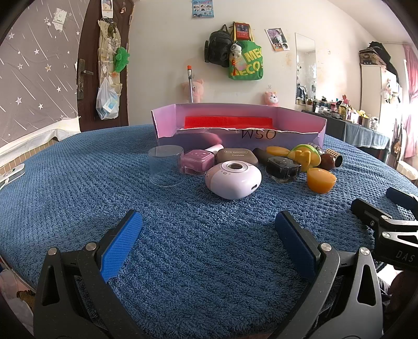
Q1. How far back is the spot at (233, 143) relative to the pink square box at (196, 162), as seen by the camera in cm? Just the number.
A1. 6.2

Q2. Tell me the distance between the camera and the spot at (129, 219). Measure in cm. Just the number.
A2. 9.0

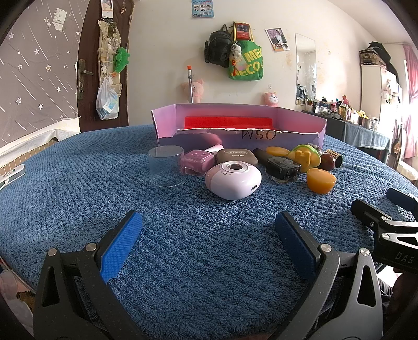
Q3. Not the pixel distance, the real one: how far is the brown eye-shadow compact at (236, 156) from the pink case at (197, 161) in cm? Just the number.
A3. 4.7

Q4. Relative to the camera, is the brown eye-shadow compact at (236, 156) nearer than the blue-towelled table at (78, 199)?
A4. no

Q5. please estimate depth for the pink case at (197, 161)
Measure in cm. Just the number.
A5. 17.8

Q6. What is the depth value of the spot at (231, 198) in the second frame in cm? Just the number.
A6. 13.2

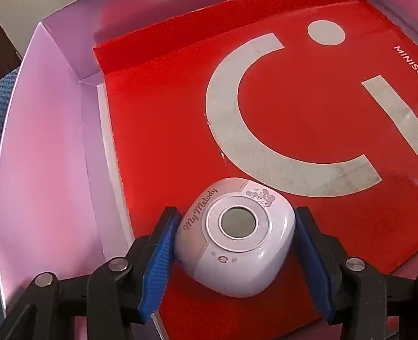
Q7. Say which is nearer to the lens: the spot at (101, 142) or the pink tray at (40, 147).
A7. pink tray at (40, 147)

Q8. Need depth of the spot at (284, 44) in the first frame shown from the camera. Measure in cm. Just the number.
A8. 117.6

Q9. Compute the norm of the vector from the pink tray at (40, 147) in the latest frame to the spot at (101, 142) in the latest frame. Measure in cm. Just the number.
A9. 5.1

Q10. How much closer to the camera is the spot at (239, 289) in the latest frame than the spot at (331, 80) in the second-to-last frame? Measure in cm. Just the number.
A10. 124.5

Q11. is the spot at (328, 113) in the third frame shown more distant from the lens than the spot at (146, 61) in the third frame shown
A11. no

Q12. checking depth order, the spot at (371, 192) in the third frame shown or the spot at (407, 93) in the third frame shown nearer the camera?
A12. spot at (371, 192) in the third frame shown

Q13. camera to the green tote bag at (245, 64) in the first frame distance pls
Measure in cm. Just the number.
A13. 114.5

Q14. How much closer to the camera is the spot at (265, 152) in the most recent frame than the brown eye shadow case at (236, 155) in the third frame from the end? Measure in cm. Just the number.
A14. 4.7

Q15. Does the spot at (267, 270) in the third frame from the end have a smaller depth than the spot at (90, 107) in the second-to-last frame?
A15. yes

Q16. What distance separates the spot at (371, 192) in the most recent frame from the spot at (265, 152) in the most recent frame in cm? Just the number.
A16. 6.4

